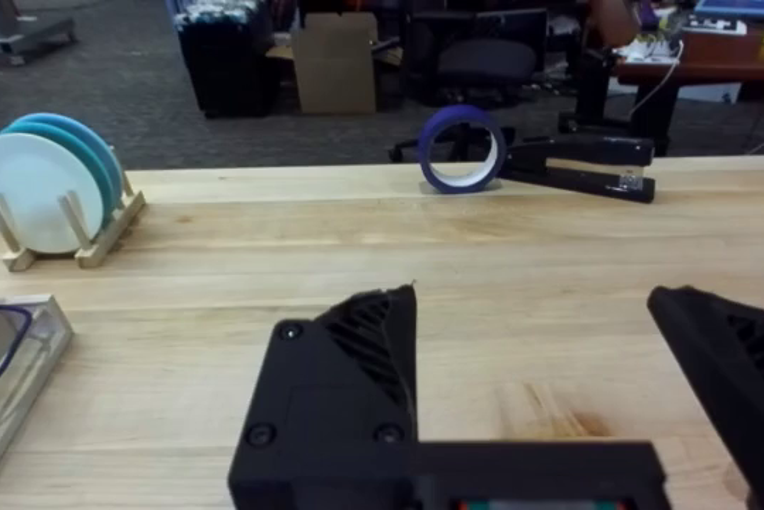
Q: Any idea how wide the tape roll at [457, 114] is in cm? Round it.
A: The true width of the tape roll at [457, 114] is 10 centimeters.
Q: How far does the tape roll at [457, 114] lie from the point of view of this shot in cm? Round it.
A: The camera depth at the tape roll at [457, 114] is 55 centimeters.
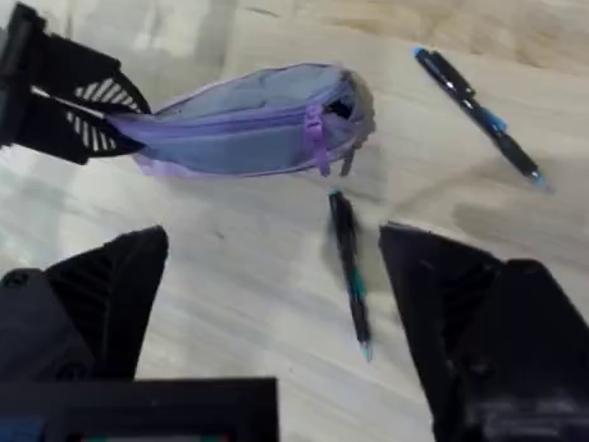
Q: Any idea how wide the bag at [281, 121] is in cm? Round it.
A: The true width of the bag at [281, 121] is 8 centimeters.
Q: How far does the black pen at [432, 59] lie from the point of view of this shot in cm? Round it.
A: The camera depth at the black pen at [432, 59] is 37 centimeters.
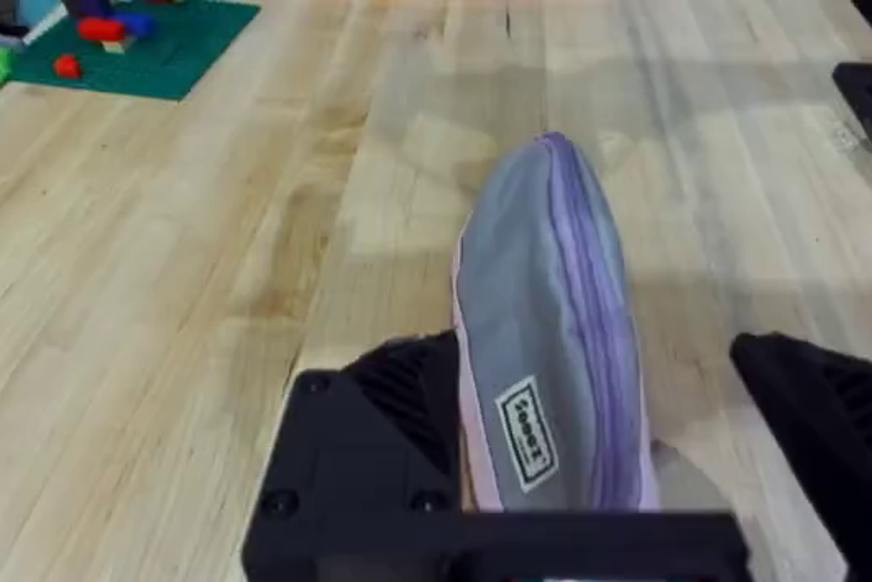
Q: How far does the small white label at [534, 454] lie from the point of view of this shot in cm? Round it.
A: The camera depth at the small white label at [534, 454] is 22 centimeters.
